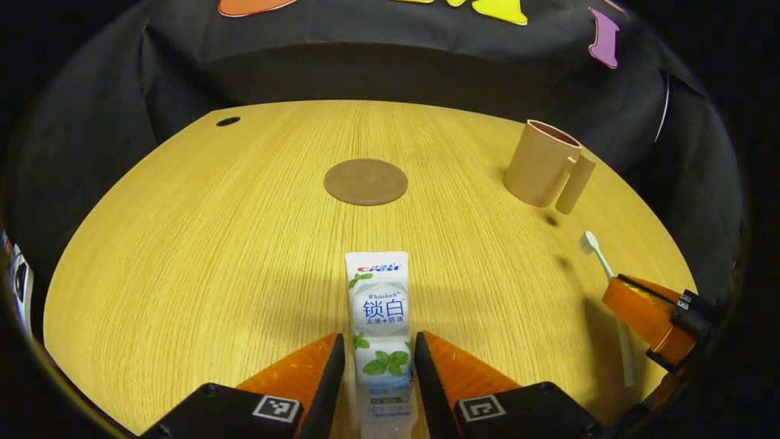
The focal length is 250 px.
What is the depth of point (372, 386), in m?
0.114
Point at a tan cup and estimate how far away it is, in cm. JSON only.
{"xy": [541, 163], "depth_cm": 21.5}
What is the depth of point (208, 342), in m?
0.125
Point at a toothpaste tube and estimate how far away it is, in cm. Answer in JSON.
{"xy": [379, 342], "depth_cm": 12.6}
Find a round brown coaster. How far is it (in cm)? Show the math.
Pixel: (365, 182)
Endpoints: (324, 182), (408, 182)
Apparent size = 408 - 324 = 84 px
Real size ≈ 9.0 cm
Distance from the camera = focal length × real size / apparent size = 250 × 9.0 / 84 = 26.8 cm
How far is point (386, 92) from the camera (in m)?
0.487
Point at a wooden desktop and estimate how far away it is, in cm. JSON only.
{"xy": [213, 240], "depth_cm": 18.6}
